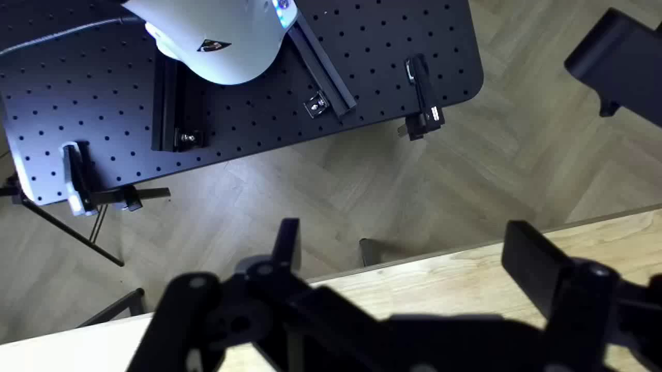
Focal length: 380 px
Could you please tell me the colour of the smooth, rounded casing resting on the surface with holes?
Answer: White
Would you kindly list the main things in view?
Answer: Perforated tabletop, rounded casing, clamps, gripper fingers, wooden surface, floor
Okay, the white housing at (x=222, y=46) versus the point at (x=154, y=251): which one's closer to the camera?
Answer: The white housing at (x=222, y=46)
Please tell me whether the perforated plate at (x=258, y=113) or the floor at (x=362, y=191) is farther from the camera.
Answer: The floor
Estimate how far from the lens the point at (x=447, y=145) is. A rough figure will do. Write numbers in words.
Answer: One hundred thirty-five centimetres
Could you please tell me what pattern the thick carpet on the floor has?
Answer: The floor isn't carpeted; it has a wood-look herringbone pattern.
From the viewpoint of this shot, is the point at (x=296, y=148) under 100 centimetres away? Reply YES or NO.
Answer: NO
